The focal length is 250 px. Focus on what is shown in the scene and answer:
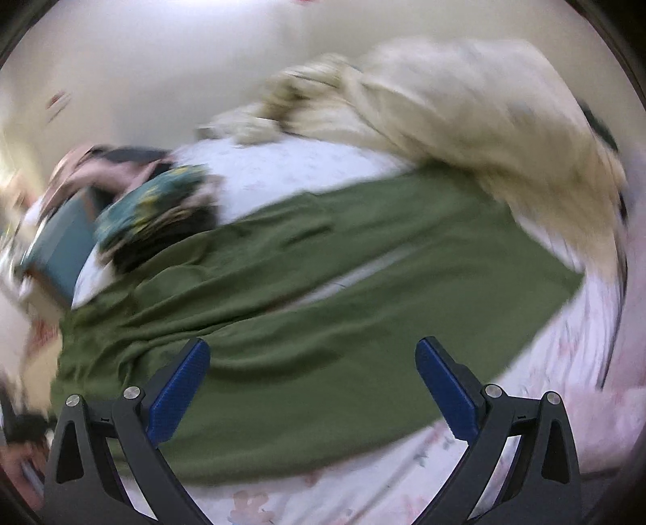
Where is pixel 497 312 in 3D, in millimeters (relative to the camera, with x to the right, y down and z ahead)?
(224, 53, 235)

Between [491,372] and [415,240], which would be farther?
[415,240]

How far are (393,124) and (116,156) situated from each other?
1.163 metres

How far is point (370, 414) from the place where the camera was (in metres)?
0.206

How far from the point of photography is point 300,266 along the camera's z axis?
1.176 feet

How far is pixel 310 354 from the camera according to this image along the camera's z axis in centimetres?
26.3

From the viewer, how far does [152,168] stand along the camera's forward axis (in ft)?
2.628

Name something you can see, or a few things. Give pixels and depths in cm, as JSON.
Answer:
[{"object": "cream duvet", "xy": [464, 121], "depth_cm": 33.5}, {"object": "pants", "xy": [323, 323], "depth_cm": 29.0}]

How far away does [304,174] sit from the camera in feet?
1.914

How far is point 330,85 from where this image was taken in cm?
77.7

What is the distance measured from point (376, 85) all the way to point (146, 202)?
23.24 inches

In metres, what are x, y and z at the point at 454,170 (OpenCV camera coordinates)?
(0.308, -0.212, 0.443)

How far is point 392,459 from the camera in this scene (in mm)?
169

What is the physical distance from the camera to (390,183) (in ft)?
1.518

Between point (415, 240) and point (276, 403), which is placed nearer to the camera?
point (276, 403)

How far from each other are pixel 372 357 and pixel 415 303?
0.085 meters

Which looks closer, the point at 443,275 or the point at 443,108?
the point at 443,275

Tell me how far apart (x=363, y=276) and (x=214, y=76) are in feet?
5.337
